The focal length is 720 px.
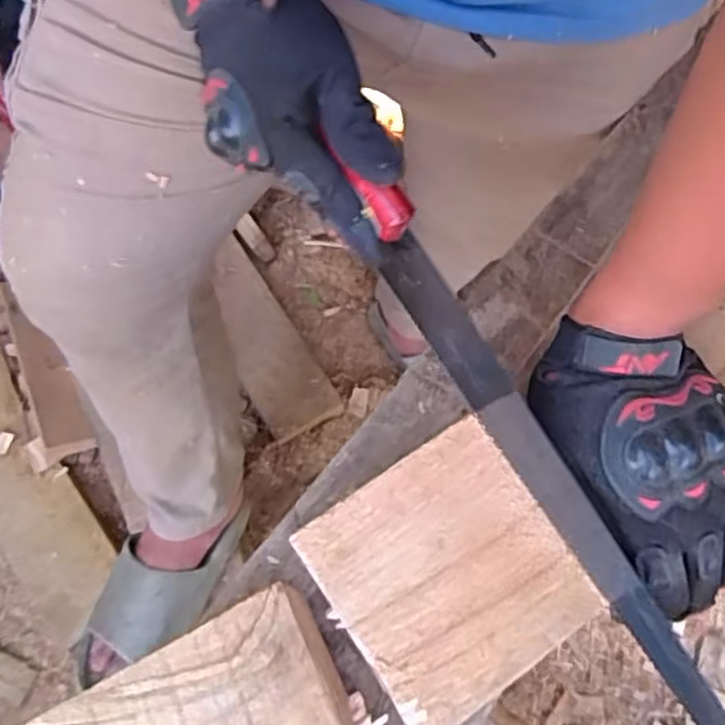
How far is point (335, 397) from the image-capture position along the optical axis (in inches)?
44.93

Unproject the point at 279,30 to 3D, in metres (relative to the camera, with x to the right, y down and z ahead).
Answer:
(-0.042, -0.167, 0.344)

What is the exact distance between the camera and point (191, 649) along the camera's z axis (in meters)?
0.386

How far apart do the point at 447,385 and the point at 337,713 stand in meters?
0.201

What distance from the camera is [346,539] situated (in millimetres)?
398

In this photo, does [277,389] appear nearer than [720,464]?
No

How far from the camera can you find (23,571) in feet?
3.550

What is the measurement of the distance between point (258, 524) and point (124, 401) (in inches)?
16.41

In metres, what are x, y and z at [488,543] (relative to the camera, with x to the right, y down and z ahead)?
(0.065, 0.091, 0.393)

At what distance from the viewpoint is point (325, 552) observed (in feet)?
1.301

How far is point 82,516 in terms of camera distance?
108.8 centimetres

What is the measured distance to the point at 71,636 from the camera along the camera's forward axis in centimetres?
103.1

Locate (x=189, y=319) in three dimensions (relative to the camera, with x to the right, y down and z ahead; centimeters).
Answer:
(-15.1, -4.1, 63.2)

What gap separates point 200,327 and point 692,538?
0.451 meters

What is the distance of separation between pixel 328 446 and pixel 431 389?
659 mm

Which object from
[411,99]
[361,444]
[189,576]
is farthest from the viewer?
[189,576]

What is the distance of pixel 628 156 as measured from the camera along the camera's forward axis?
0.543m

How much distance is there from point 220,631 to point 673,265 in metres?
0.282

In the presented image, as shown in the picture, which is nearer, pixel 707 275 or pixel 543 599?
pixel 707 275

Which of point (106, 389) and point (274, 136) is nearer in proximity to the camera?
point (274, 136)

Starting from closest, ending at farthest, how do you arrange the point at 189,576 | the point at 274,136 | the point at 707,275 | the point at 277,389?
the point at 707,275, the point at 274,136, the point at 189,576, the point at 277,389

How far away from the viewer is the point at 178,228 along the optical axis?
0.535 metres

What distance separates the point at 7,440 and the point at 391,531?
902mm
